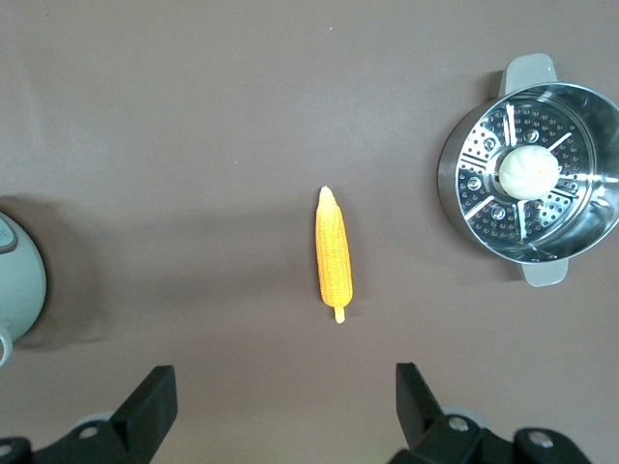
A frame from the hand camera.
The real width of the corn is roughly 4.6 cm.
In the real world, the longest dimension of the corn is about 21.7 cm.
